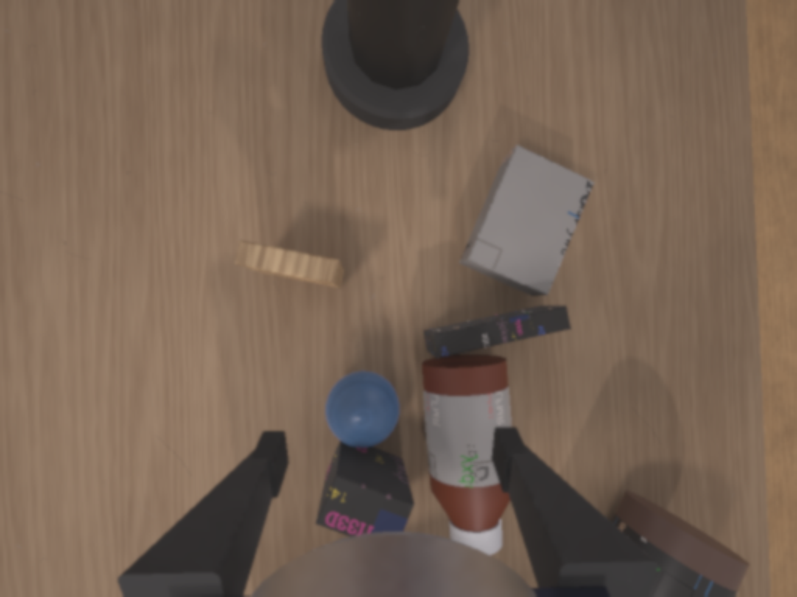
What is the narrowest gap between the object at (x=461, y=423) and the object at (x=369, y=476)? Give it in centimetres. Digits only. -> 1.3
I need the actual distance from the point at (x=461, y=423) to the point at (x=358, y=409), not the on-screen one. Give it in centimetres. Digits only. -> 5.5
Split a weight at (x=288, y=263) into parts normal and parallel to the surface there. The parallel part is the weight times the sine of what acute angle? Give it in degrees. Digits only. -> 1
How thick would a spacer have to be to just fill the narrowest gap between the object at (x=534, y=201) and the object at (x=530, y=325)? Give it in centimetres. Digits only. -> 0.7
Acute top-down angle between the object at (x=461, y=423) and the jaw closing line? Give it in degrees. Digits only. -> 87
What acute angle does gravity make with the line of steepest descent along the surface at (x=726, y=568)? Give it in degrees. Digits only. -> 88
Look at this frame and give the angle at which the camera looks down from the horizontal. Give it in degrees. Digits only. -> 85
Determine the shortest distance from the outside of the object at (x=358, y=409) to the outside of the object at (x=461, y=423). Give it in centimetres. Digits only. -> 1.5
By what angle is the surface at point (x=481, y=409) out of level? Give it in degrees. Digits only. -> 5
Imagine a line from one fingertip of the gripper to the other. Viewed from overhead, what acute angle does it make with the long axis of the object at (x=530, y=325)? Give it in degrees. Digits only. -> 11
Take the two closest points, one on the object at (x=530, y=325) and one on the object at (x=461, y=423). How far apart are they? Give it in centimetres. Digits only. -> 0.4
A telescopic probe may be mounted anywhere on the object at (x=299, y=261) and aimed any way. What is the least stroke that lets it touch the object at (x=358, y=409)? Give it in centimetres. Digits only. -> 5.1
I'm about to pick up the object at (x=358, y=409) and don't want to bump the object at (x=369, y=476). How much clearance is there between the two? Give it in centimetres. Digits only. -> 0.3
